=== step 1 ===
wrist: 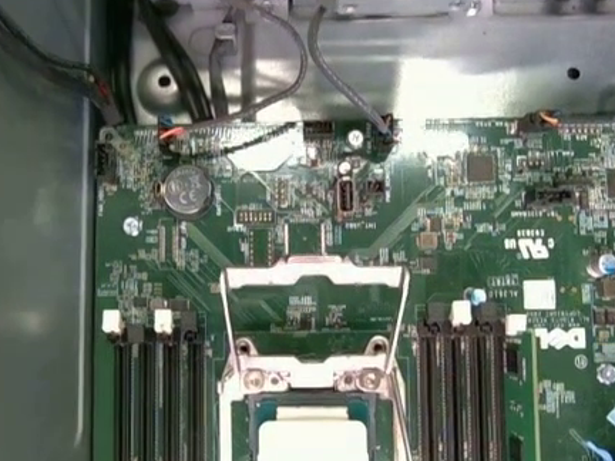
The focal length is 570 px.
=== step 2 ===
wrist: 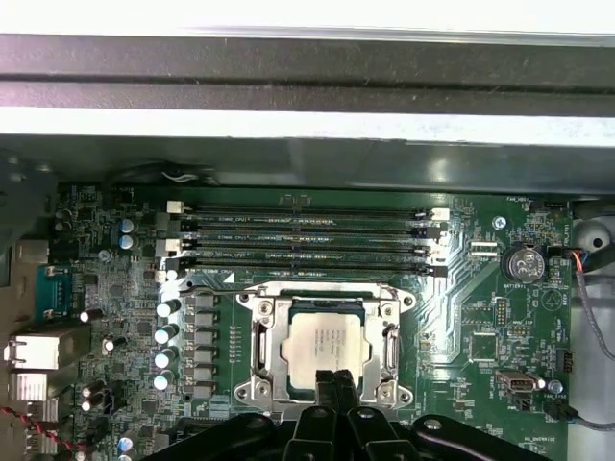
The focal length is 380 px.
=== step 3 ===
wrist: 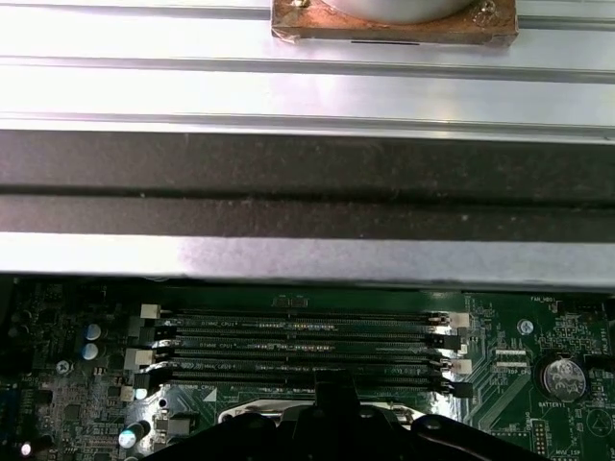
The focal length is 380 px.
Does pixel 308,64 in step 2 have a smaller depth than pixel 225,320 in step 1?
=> Yes.
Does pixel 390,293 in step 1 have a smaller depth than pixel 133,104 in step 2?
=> No.
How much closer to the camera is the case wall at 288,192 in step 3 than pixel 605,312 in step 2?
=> 0.187 m.
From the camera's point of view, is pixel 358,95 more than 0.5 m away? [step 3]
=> No.
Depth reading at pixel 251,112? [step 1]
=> Approx. 0.228 m.
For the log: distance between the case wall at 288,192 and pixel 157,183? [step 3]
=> Approx. 0.016 m.
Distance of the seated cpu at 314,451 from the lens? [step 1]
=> Approx. 0.215 m.
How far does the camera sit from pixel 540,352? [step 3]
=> Approx. 0.188 m.
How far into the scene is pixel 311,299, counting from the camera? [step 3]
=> Approx. 0.192 m.
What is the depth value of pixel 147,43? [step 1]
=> Approx. 0.264 m.
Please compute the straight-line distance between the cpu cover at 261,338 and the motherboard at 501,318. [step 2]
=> Approx. 0.139 m.
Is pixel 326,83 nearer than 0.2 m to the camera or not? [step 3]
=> No.
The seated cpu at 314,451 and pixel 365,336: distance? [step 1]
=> Approx. 0.050 m.
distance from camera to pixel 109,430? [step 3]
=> Approx. 0.179 m.
